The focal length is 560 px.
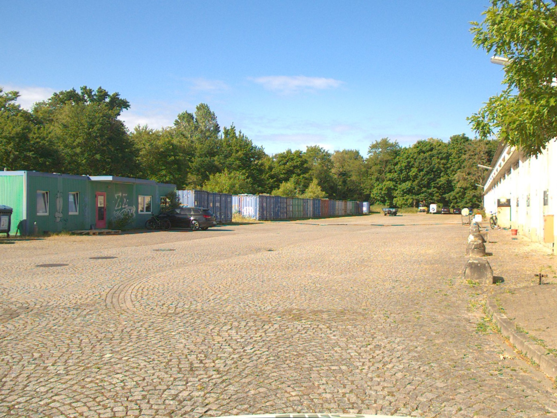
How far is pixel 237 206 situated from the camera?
5905 cm

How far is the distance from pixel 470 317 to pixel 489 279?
295cm

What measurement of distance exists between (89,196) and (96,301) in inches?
948

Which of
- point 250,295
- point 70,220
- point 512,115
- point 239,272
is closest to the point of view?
point 512,115

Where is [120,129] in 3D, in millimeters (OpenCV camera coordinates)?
(-19118, -9127, 68315)

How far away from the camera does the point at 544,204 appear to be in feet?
62.4

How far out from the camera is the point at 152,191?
38815mm

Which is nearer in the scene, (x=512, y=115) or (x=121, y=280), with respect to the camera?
(x=512, y=115)

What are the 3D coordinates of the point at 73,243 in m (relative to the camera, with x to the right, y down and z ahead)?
(-8.84, 1.42, 24.41)

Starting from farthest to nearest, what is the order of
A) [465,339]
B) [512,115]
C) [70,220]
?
[70,220], [512,115], [465,339]

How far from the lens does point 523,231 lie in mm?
26577

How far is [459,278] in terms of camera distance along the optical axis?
1105 centimetres

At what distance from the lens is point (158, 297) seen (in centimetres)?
965

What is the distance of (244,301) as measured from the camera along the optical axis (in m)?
9.21

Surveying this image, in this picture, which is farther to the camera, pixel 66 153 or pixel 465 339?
pixel 66 153

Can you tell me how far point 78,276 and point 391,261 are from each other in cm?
778

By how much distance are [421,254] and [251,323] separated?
10385mm

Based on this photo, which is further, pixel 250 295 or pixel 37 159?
pixel 37 159

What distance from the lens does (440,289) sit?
32.4ft

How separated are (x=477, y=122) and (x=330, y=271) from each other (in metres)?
6.31

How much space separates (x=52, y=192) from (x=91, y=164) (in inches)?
1603

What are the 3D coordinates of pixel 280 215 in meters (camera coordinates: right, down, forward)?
(0.18, 0.76, 65.16)

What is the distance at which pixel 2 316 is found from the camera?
318 inches
